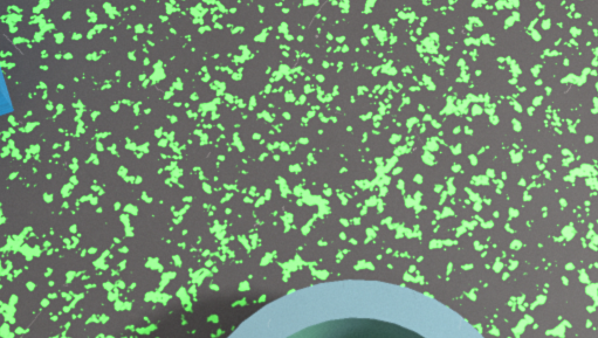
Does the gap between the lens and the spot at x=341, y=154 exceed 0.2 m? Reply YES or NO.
YES
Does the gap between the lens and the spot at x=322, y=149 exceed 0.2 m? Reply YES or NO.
YES
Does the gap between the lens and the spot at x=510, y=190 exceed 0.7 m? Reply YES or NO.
NO
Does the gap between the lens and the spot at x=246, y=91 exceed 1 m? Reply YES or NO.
NO
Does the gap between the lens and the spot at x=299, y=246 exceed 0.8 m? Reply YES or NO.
NO
